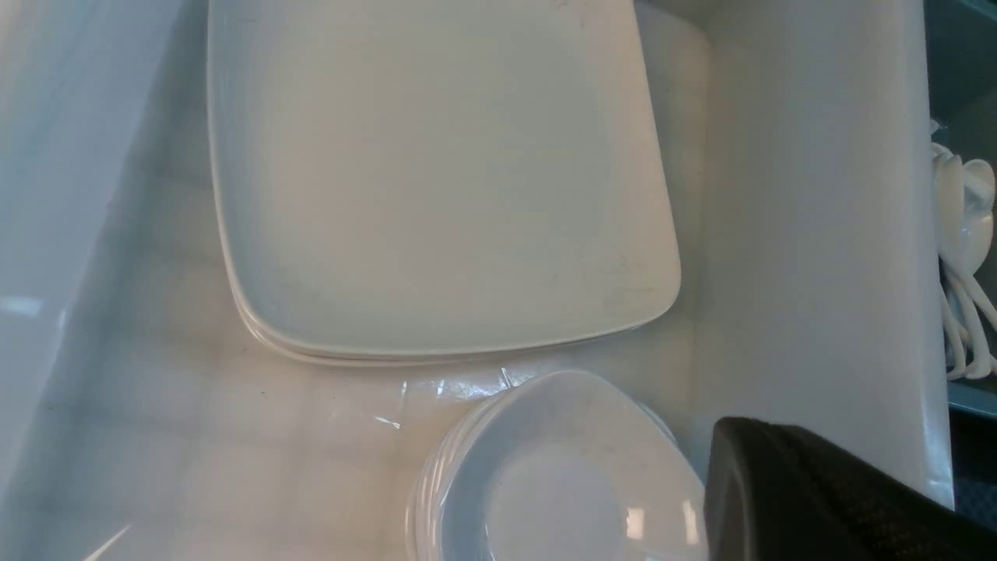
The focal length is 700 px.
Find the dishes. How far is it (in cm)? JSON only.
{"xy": [561, 467], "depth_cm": 33.9}
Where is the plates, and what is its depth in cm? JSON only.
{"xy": [437, 180], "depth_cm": 37.2}
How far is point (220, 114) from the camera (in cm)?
32.5
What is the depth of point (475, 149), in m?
0.384
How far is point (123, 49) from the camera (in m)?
0.344
